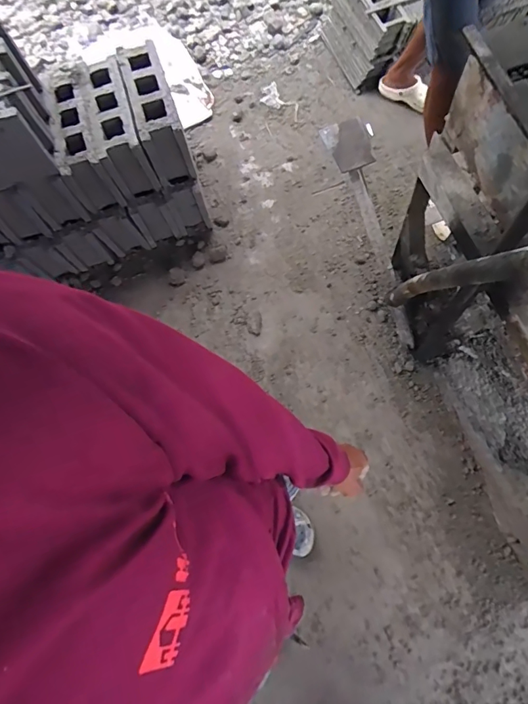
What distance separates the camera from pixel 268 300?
1554mm

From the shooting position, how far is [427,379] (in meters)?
1.373

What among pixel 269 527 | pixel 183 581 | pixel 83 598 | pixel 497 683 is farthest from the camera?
pixel 497 683

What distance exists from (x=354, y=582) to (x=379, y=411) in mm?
505

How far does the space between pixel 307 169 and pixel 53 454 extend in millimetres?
1745

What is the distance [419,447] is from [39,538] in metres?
1.330

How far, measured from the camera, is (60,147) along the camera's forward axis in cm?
137.8

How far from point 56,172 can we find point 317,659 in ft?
5.088

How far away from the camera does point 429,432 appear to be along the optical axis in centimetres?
134.5

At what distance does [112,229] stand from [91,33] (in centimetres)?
130.7

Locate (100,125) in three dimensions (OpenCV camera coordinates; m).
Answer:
(-0.492, -0.690, 1.361)

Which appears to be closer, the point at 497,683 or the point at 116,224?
the point at 497,683

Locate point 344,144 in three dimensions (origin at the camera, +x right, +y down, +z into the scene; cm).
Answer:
(24.6, -62.5, 128.8)

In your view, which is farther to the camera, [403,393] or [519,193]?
[403,393]

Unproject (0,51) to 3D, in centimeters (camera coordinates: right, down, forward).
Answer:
(-67.6, -78.1, 117.6)

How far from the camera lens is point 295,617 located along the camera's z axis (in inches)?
18.25

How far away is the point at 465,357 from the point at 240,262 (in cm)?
84.7

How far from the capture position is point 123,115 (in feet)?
4.419

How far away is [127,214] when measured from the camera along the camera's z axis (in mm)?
1492

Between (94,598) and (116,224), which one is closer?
(94,598)

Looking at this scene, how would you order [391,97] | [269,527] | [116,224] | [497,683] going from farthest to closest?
[391,97], [116,224], [497,683], [269,527]

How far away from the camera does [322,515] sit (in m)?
1.308

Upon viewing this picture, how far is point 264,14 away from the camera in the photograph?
6.770ft
